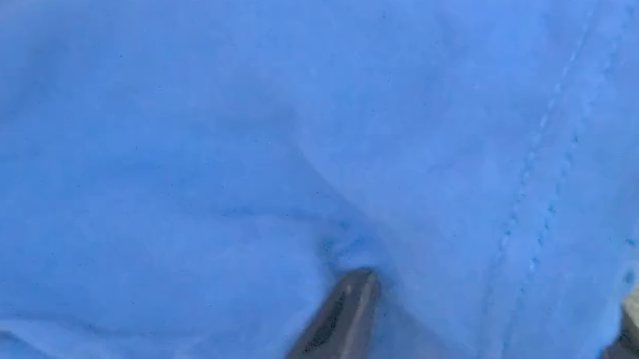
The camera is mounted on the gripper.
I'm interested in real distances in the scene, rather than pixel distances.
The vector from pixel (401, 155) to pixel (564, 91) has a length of 30 mm.
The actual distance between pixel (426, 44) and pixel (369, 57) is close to 11 mm.
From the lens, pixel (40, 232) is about 150 mm away.
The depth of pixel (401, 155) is 92 mm.
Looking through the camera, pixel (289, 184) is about 111 mm away.
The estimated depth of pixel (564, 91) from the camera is 78 mm.
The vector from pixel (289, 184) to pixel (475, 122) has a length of 42 mm.
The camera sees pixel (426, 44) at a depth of 92 mm.
